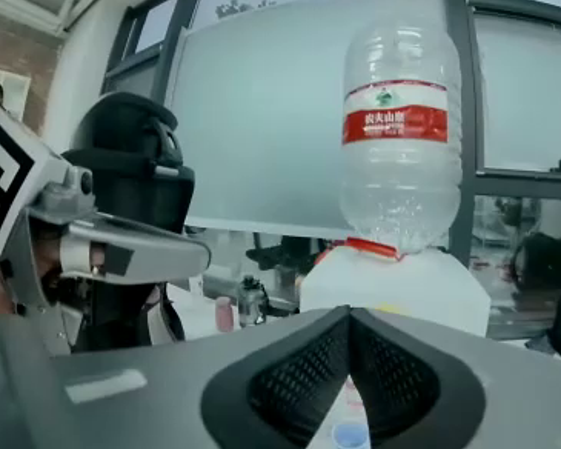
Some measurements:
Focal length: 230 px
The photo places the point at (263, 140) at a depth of 42.4 inches.
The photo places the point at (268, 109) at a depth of 41.4 inches.
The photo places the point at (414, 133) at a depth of 11.0 inches.
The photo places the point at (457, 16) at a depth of 21.0 inches.
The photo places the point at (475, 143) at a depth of 23.8 inches.
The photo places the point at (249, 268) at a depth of 53.3 inches.
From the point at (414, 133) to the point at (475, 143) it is 23.9 inches.
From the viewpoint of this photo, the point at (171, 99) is 54.7 inches away.
